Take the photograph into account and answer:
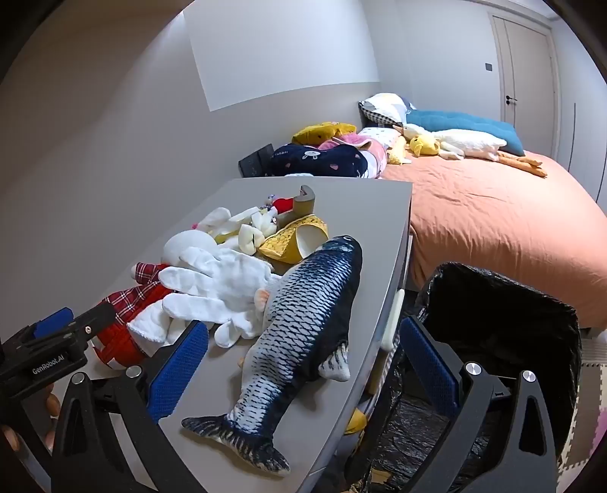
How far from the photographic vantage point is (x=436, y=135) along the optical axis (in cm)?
123.7

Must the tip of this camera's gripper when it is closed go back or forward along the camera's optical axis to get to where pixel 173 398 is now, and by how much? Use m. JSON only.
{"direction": "back", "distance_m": 0.061}

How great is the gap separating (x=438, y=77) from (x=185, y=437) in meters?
3.18

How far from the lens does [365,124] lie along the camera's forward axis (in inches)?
66.17

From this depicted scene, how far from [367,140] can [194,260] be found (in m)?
0.86

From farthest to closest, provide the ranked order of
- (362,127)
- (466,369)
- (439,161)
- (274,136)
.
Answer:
(362,127) → (439,161) → (274,136) → (466,369)

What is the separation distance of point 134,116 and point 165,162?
0.475 ft

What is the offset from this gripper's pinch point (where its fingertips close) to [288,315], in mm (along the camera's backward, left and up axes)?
(-52, 13, -11)

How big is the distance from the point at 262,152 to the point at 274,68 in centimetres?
36.7

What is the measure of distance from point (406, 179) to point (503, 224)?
514 millimetres

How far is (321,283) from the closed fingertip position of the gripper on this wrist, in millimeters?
71

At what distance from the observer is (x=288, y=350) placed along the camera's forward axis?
16.4 cm

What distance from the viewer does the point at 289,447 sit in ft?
0.46

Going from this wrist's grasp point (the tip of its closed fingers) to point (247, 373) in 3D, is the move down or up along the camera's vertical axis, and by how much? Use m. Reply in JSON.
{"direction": "down", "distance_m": 0.061}

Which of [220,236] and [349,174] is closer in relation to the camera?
[220,236]

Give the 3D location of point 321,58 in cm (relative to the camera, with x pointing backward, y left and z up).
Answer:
(-92.6, -9.4, 106.6)

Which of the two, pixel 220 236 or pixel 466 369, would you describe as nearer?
pixel 466 369

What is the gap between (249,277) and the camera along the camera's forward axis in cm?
24.4

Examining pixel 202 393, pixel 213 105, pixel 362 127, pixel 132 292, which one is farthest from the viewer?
pixel 362 127

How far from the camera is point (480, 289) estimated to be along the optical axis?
29.7 cm

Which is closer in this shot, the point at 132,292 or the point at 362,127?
the point at 132,292

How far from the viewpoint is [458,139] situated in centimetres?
113.8

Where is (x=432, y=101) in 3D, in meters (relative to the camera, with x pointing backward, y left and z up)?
(-1.970, -1.495, 1.789)

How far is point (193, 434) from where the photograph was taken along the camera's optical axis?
15.1 cm

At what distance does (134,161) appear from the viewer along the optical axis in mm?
374

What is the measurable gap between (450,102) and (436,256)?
7.908 feet

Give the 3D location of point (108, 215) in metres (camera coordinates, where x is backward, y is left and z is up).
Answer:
(-0.347, 0.399, 0.080)
